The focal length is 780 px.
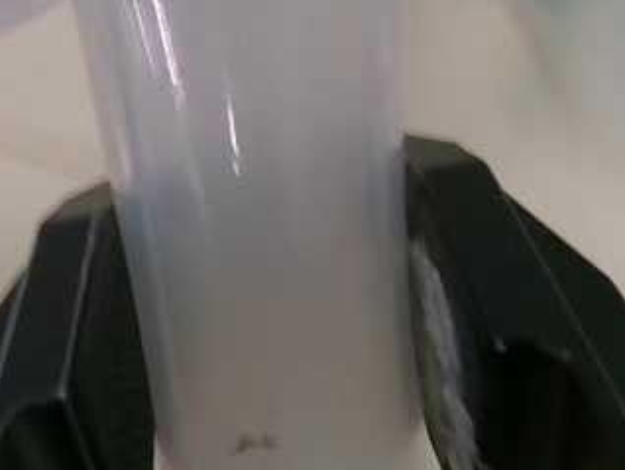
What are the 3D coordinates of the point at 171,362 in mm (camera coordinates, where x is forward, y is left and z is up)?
(84, 15, -14)

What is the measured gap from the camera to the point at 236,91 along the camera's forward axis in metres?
0.07

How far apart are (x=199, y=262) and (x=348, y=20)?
0.093 feet

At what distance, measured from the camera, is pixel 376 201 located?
0.08m

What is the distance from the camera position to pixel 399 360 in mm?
87

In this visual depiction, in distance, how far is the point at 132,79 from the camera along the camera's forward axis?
7.6 cm

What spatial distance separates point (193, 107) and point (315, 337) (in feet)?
0.09

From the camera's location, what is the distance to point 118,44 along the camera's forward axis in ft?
0.25

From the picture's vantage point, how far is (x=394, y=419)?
88mm

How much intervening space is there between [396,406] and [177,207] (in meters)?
0.03

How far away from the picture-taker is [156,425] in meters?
0.09

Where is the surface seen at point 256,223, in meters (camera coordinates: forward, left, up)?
(0.078, 0.006, 0.001)

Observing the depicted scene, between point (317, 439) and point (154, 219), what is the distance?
29 millimetres

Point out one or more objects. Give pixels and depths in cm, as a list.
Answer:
- barrel [254, 260]: 7.9 cm

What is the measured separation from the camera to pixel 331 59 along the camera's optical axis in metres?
0.07
